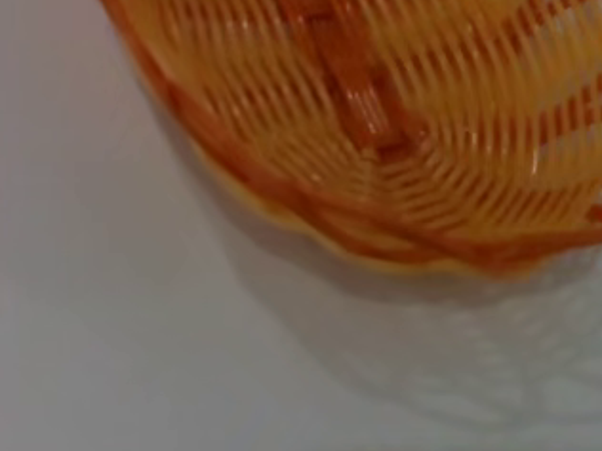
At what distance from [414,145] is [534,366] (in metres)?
0.061

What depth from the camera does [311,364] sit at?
0.248 m

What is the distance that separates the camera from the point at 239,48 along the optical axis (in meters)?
0.286

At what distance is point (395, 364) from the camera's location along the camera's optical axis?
0.251 meters

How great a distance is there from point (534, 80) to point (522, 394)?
0.081m

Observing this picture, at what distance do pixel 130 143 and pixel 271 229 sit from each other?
39 mm

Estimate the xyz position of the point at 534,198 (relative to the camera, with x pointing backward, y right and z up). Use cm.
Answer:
(-26.6, 5.4, 0.6)

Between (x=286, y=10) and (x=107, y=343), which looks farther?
(x=286, y=10)

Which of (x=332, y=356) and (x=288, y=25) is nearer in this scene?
(x=332, y=356)

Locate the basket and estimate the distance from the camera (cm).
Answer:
[368,25], 29.6 cm

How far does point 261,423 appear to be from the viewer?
0.787 feet

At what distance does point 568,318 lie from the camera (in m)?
0.264

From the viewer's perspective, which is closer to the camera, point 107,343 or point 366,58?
point 107,343

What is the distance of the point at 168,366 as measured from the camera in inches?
9.59

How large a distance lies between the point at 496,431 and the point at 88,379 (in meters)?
0.087

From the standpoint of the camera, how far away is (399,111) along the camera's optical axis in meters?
0.283

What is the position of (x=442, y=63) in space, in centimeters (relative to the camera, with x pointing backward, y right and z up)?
(-29.0, 3.6, 4.1)

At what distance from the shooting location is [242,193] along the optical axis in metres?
0.233
